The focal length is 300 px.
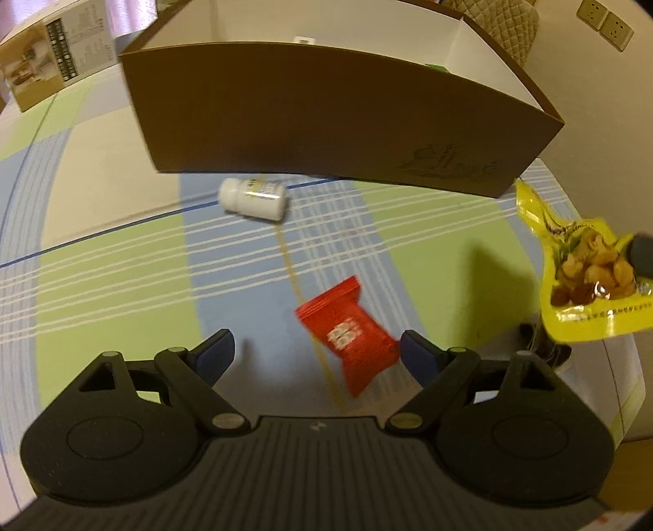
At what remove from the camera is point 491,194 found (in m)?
0.27

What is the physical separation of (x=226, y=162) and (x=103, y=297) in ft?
0.47

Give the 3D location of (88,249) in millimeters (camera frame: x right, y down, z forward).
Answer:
(-185, -9, 194)

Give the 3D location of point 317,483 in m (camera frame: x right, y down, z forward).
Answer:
(0.000, 0.039, 0.043)

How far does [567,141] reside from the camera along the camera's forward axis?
0.60 meters

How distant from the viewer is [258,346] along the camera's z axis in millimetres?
185

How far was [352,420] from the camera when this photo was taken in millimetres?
61

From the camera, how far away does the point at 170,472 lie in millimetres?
41

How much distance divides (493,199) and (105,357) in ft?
1.10

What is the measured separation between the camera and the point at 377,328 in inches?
6.99

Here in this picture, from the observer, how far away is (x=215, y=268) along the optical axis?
0.20m

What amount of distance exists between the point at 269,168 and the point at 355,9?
266 millimetres

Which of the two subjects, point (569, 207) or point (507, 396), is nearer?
point (507, 396)

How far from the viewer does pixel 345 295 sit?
0.20 m

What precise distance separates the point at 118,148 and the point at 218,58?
0.17m

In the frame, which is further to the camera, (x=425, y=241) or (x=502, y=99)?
(x=425, y=241)

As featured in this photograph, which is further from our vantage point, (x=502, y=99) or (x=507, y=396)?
(x=502, y=99)
